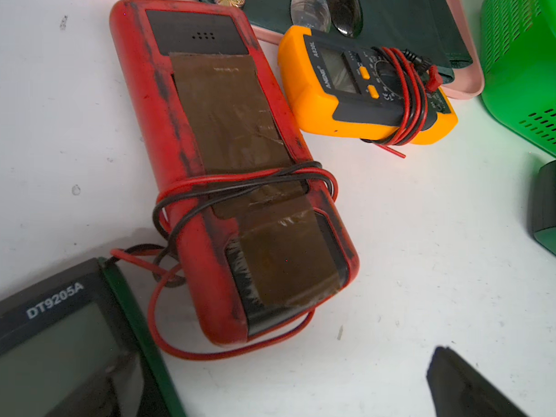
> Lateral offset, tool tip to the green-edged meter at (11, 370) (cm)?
10.3 left
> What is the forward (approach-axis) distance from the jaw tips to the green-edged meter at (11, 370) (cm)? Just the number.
1.0
